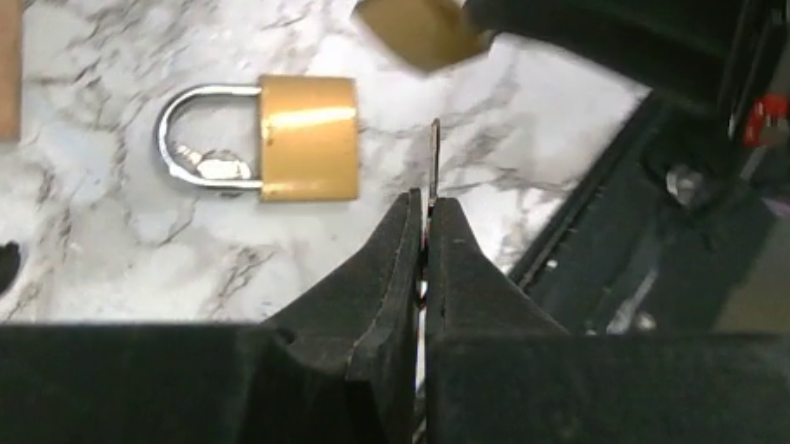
How much jaw opening does the small brass padlock at (305, 111) require (centimetres)? Use a full sentence.

The true width of the small brass padlock at (305, 111) is 5.6 cm.

how big is the small brass padlock at (305, 111) lengthwise
(in centimetres) Use a full sentence.

The length of the small brass padlock at (305, 111) is about 9.9 cm.

Compare the depth of the rectangular brass padlock at (416, 19) and the small brass padlock at (305, 111); which is closer to the camera? Use a full sentence.

Comparing the rectangular brass padlock at (416, 19) with the small brass padlock at (305, 111), the nearer to the camera is the rectangular brass padlock.

How distant is the small brass padlock at (305, 111) from the rectangular brass padlock at (416, 19) (centimetres)? Use a full sentence.

The Euclidean distance from the rectangular brass padlock at (416, 19) to the small brass padlock at (305, 111) measures 15.2 cm.

